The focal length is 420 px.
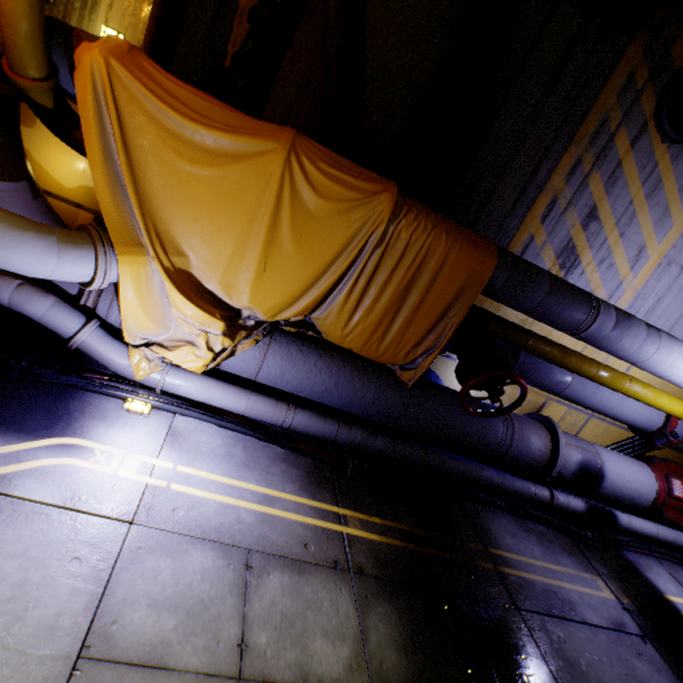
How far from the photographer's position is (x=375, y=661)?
2.42 meters

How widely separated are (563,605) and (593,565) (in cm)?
111

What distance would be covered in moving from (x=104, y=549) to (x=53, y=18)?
3643 millimetres

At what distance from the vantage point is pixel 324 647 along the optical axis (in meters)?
2.36

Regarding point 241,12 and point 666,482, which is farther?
point 666,482

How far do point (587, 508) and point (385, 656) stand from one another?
3.64 meters

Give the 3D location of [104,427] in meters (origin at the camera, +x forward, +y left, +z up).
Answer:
(3.07, 1.77, -0.64)

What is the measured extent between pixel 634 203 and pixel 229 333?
519 centimetres

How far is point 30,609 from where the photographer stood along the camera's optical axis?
1.88 meters

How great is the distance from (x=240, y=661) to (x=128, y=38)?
5093 mm

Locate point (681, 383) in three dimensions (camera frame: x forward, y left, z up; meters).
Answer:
(5.07, -4.05, -0.50)

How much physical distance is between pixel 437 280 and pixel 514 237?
1.88 meters

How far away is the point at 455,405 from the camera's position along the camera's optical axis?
15.7 ft

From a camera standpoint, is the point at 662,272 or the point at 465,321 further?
the point at 662,272

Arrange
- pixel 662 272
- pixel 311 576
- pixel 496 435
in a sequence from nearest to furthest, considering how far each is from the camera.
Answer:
pixel 311 576 < pixel 496 435 < pixel 662 272

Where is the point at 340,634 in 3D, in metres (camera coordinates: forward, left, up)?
(2.47, 0.01, -1.75)

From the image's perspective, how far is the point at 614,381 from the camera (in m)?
5.00

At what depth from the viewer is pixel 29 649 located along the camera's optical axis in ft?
5.76

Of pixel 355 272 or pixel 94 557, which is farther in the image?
pixel 355 272

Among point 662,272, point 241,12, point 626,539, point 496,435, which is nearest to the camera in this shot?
point 241,12

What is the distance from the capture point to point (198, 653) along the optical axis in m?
2.04

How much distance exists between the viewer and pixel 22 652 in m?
1.74

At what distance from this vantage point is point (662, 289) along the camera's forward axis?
5.86m
